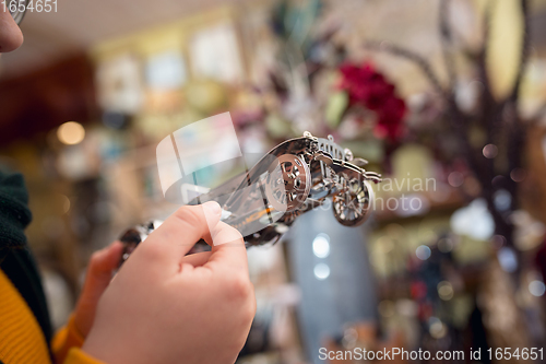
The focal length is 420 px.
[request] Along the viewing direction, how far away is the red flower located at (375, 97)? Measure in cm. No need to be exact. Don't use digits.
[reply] Fifty-one centimetres
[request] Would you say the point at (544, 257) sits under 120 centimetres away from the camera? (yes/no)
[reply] Yes
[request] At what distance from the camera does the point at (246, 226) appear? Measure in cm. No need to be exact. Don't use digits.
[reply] Twenty-seven centimetres
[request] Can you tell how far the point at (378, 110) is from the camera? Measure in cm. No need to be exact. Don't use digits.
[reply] Fifty-one centimetres
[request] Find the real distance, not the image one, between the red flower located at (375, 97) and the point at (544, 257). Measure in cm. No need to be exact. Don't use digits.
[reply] Twenty-nine centimetres
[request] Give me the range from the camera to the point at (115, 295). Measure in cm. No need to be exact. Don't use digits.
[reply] Twenty-four centimetres
